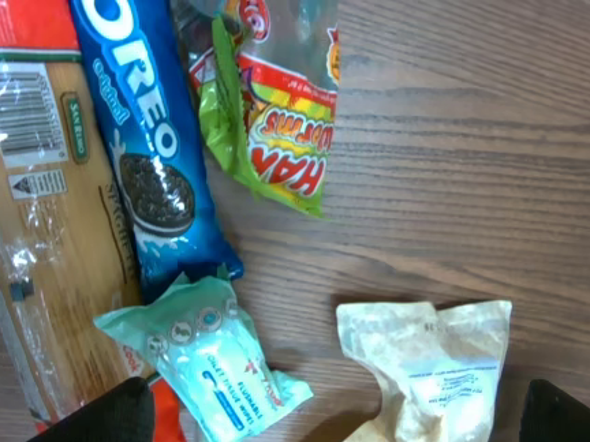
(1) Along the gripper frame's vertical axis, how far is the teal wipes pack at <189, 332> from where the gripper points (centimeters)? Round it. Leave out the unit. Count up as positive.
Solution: -7
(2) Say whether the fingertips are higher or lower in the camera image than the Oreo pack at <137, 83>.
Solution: lower
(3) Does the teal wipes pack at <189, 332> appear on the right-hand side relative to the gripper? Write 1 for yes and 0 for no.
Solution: 0
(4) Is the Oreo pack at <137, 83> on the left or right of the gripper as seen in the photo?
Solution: left
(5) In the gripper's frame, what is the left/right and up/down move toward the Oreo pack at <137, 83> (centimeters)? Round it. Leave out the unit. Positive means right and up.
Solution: [-10, 5]
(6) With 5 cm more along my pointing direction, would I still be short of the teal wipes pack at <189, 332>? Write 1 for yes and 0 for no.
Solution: 1
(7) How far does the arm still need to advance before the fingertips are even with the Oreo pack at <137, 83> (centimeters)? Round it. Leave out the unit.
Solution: 16
